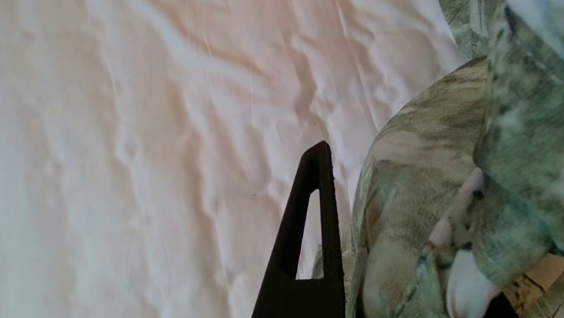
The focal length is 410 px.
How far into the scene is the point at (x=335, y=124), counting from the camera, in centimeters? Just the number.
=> 39.3
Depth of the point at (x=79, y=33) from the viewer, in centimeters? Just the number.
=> 42.3
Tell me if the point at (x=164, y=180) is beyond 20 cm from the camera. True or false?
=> true
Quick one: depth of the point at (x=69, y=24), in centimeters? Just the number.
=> 42.5
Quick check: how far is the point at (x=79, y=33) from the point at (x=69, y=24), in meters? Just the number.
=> 0.014
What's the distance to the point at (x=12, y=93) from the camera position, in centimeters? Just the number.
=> 41.6
